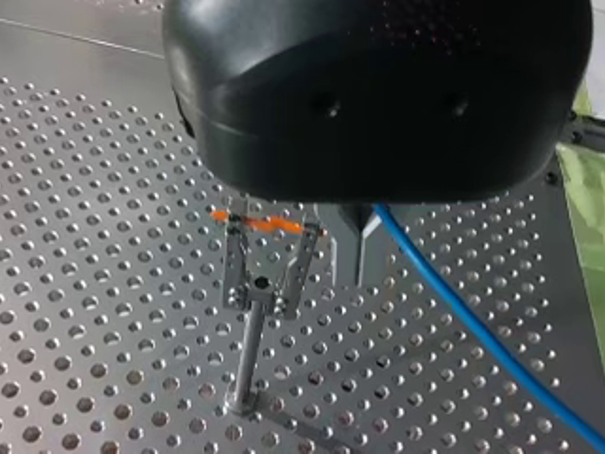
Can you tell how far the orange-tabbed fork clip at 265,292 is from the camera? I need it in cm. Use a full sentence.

The orange-tabbed fork clip at 265,292 appears at a camera distance of 22.6 centimeters.

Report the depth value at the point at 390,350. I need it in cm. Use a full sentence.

The distance between the lens and the point at 390,350 is 35.4 centimeters.

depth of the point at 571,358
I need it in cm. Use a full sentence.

Looking through the camera, the point at 571,358 is about 37.1 centimeters away.

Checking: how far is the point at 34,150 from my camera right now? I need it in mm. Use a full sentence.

The point at 34,150 is at a depth of 411 millimeters.

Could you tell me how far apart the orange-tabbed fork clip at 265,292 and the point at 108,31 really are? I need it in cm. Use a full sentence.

In the real scene, the orange-tabbed fork clip at 265,292 and the point at 108,31 are separated by 37.2 centimeters, point to point.

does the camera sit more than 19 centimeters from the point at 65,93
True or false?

True

